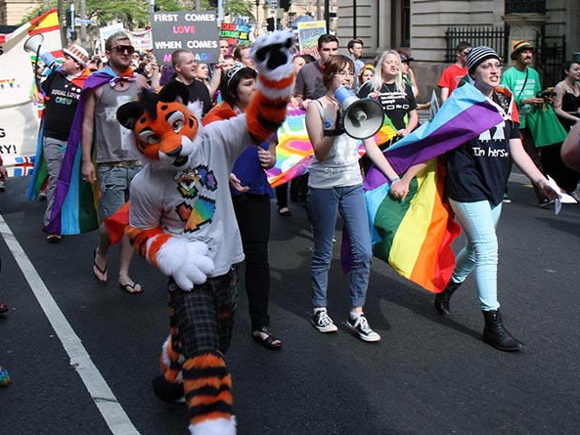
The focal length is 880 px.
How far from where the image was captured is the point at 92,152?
7467 millimetres

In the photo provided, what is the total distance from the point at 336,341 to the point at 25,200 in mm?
7199

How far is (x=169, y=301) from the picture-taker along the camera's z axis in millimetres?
4223

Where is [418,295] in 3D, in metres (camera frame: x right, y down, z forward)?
(1.01, 0.61, 6.89)

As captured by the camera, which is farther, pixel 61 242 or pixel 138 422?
pixel 61 242

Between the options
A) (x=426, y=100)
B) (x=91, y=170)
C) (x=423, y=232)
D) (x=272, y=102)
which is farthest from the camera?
(x=426, y=100)

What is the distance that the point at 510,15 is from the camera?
916 inches

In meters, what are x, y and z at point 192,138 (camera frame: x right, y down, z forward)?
(-0.46, -0.37, 4.10)

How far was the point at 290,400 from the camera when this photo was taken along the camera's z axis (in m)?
4.82

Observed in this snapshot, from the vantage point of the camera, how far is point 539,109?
11004 millimetres

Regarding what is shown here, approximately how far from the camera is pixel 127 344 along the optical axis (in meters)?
5.81

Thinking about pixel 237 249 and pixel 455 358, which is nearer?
pixel 237 249

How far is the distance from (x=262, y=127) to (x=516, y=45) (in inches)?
293

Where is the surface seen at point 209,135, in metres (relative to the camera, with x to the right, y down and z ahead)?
(-0.38, -0.39, 4.20)

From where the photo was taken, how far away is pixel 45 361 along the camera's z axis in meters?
5.53

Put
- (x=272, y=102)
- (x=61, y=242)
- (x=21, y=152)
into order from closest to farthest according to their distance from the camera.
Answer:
(x=272, y=102), (x=61, y=242), (x=21, y=152)

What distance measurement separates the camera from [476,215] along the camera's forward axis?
5.53 metres

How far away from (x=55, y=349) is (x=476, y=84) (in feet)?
10.6

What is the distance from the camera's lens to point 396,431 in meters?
4.39

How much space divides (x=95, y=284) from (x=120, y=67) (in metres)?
1.82

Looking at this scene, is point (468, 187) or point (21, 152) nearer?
point (468, 187)

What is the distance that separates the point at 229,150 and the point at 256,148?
146 cm

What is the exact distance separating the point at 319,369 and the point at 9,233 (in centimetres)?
547
